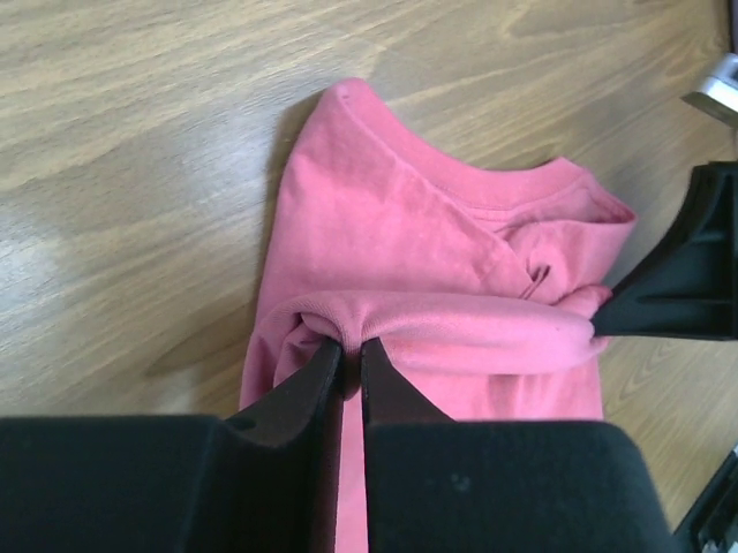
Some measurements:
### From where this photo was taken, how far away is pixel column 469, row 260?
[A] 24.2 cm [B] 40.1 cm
A

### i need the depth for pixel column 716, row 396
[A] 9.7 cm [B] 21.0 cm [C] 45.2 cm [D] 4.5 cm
C

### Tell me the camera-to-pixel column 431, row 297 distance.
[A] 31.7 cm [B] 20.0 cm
B

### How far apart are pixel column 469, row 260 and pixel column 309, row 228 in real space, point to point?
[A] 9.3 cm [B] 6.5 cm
A

